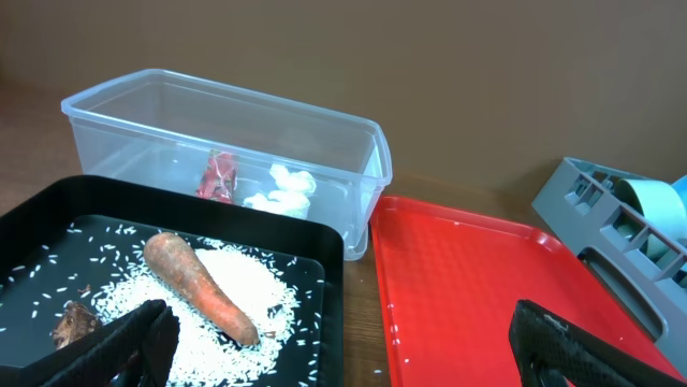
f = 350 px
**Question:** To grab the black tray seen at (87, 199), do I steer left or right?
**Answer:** left

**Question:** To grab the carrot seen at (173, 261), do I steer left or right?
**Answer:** left

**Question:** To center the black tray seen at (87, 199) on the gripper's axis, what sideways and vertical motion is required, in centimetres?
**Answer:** left by 24.9 cm; down by 8.0 cm

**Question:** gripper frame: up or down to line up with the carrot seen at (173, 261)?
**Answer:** down

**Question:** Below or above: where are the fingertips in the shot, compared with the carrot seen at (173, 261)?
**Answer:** below

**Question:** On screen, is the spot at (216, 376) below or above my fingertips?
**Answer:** below

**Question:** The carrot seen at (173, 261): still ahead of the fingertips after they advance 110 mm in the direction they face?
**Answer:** yes

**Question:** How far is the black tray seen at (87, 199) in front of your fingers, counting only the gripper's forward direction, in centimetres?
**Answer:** 22.9 cm

